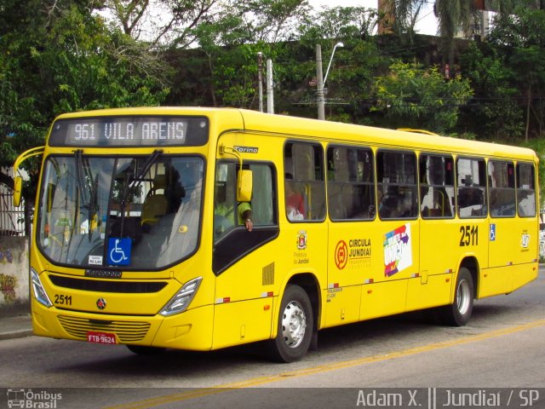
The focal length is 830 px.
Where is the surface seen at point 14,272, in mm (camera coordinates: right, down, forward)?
(-4853, 1275, 15656)

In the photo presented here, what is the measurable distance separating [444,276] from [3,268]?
8.04 meters

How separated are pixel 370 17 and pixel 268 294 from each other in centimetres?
4113

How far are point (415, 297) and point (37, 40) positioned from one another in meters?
8.69

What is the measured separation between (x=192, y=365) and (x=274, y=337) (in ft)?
3.67

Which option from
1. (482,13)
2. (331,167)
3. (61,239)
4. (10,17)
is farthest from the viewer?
(482,13)

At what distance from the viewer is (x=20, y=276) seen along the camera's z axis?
1572cm

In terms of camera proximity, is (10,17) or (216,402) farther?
(10,17)

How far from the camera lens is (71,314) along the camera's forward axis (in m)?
9.02

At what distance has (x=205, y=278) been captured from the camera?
28.6 ft

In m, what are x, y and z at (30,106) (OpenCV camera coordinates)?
(-4.39, -1.77, 15.05)

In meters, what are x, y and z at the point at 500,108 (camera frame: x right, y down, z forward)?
(13.16, -5.53, 48.00)

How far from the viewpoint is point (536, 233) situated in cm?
1691

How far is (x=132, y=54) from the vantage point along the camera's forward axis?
2386cm

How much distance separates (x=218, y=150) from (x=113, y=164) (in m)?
1.18

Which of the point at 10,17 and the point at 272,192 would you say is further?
the point at 10,17

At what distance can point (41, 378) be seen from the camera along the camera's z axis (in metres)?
9.31

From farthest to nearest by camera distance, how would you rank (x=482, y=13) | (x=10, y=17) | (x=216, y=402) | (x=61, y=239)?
(x=482, y=13)
(x=10, y=17)
(x=61, y=239)
(x=216, y=402)

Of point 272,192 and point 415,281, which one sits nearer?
point 272,192

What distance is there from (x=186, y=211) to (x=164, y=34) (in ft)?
115

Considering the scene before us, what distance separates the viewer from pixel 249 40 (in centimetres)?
4422

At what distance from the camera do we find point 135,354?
36.1 feet

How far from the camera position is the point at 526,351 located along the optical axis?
36.8 ft
